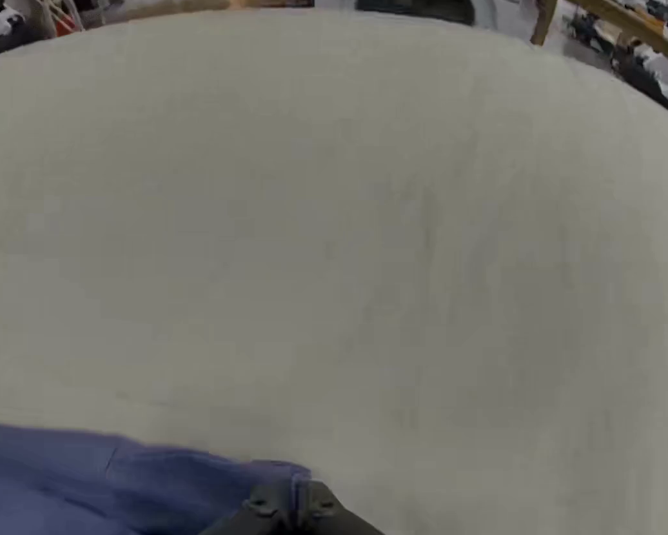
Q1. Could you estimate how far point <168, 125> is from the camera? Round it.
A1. Point <168, 125> sits about 24 cm away.

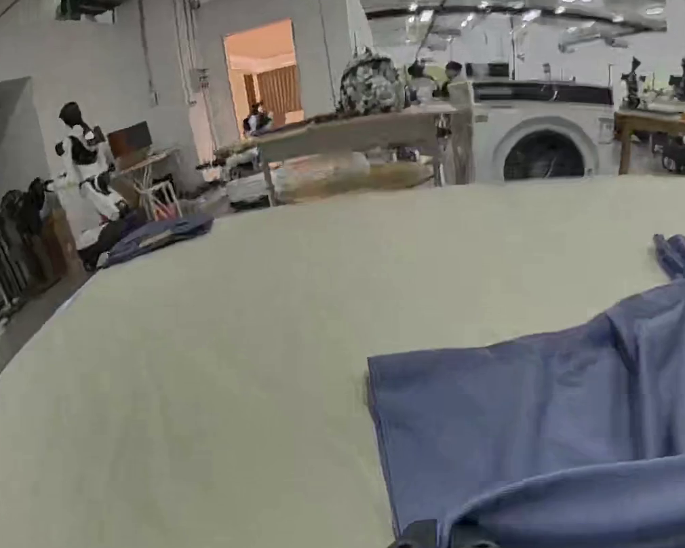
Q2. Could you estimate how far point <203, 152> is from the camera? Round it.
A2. Point <203, 152> sits about 573 cm away.

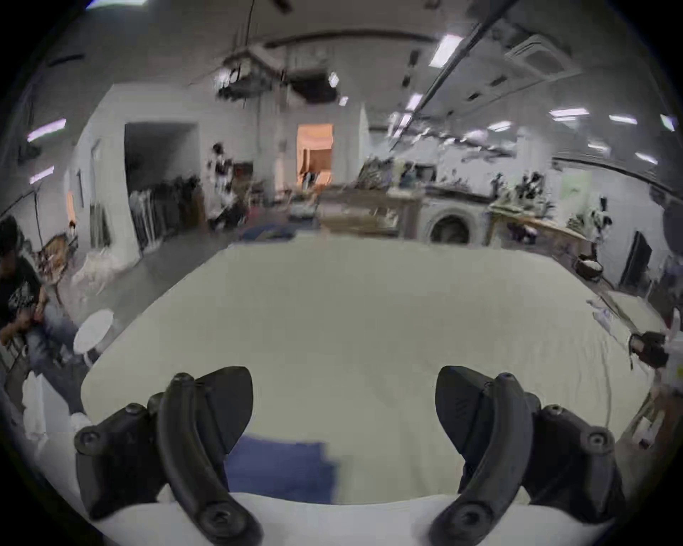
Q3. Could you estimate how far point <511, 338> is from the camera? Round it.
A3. Point <511, 338> sits about 39 cm away.

